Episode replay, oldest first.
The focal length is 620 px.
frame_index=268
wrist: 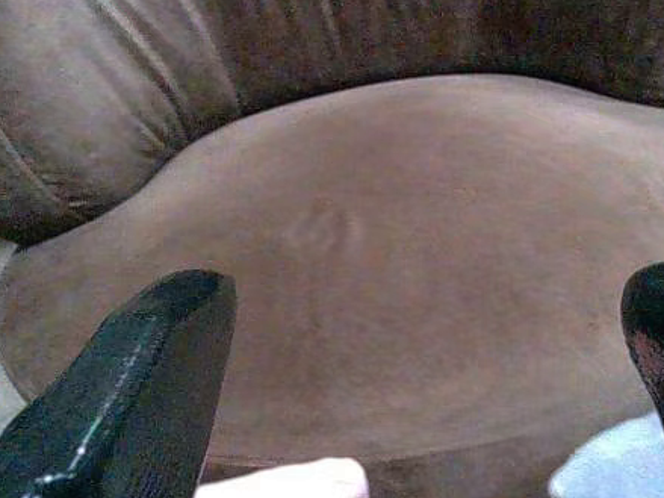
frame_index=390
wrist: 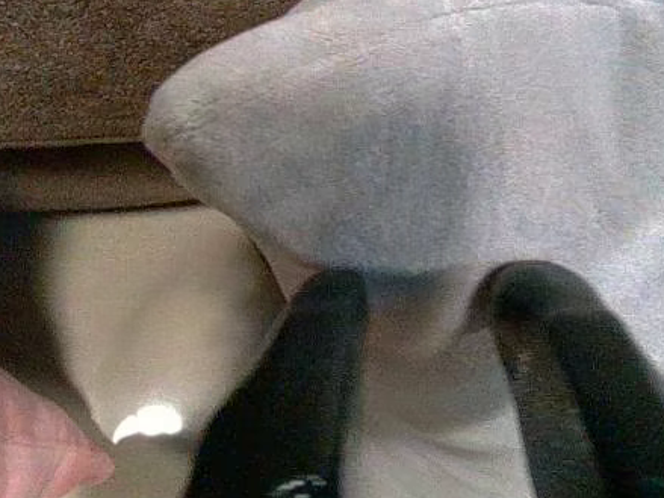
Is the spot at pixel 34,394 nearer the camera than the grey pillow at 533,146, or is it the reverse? The grey pillow at 533,146 is nearer.
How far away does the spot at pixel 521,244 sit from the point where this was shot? 9.8cm or so.
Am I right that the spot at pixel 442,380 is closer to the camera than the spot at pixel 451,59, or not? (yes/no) no
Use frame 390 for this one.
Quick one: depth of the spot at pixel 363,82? 8.8cm or so.
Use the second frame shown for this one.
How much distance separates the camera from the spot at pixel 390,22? About 9.2cm.
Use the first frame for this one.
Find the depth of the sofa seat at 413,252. Roughly 46.5cm from the viewpoint.
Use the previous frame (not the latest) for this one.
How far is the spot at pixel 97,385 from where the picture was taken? Its depth is about 6.7cm.
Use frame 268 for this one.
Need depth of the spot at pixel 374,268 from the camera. Roughly 45.9cm.
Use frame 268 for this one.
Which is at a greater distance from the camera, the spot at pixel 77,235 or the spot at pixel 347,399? The spot at pixel 77,235, I'd say.
